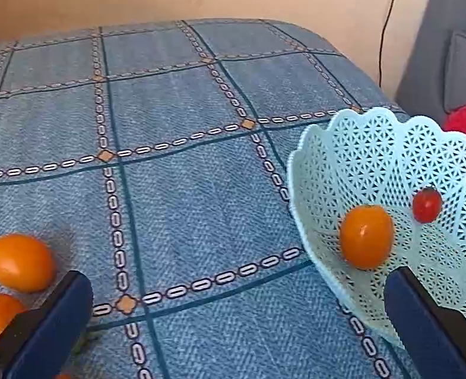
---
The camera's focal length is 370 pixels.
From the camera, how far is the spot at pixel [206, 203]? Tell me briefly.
About 26cm from the camera.
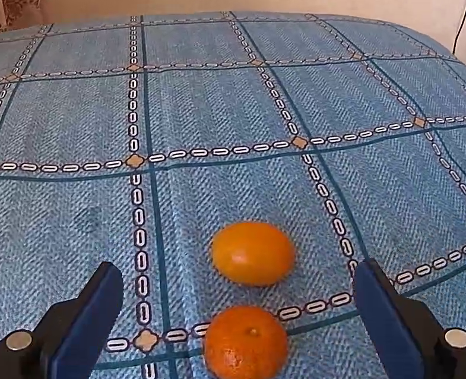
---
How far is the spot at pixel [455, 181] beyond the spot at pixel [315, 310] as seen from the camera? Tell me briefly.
About 7cm further away.
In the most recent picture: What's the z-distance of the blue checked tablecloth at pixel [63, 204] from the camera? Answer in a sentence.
It's roughly 22cm from the lens.
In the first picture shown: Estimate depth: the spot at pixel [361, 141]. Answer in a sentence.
The depth is 27cm.
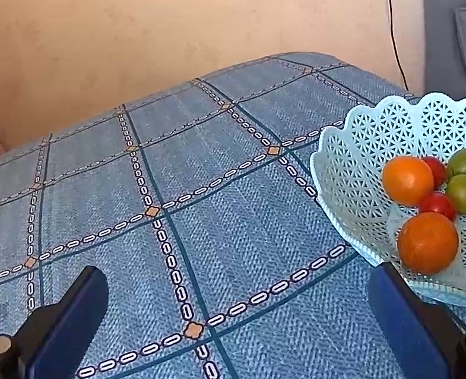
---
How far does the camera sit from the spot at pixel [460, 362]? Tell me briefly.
Looks like 7cm.
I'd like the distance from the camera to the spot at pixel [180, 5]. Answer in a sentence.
It's roughly 101cm from the lens.
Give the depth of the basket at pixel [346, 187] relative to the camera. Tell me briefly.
25cm.
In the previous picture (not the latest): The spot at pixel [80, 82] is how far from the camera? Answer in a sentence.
I'd say 31cm.
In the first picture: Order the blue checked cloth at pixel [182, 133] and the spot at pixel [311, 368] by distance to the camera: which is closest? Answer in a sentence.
The spot at pixel [311, 368] is nearer the lens.
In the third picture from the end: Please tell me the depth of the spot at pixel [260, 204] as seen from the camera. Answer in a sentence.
The camera is 27cm from the spot at pixel [260, 204].
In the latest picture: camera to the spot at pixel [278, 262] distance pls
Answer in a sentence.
I'd say 25cm.
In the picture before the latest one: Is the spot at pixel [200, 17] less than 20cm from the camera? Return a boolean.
false
